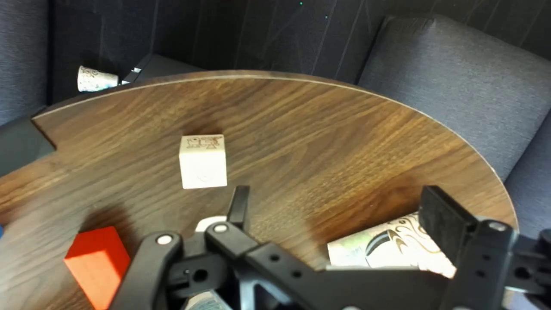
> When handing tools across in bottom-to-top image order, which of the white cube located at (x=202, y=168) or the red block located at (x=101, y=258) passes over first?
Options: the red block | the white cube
the red block
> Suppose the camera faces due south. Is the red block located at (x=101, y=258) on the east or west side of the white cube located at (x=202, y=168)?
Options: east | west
east
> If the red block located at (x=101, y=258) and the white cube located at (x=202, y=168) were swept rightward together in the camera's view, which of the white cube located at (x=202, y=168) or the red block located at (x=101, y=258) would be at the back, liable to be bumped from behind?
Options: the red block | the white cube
the red block
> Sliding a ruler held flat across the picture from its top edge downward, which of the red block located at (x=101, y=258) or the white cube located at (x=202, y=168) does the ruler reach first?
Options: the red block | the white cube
the white cube
